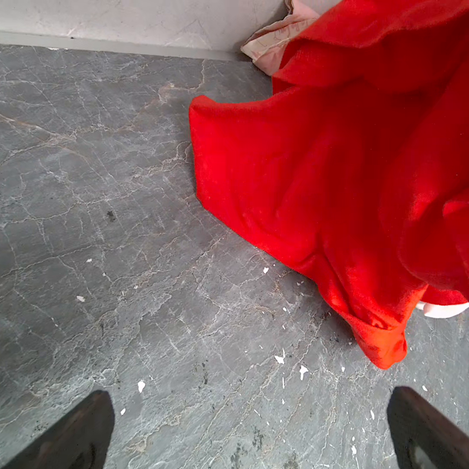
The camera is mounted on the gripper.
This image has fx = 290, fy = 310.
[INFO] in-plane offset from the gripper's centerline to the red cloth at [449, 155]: right by 10.2cm, then up by 6.0cm
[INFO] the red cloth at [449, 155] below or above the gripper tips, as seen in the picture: above
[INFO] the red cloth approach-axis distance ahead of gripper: 8.8cm
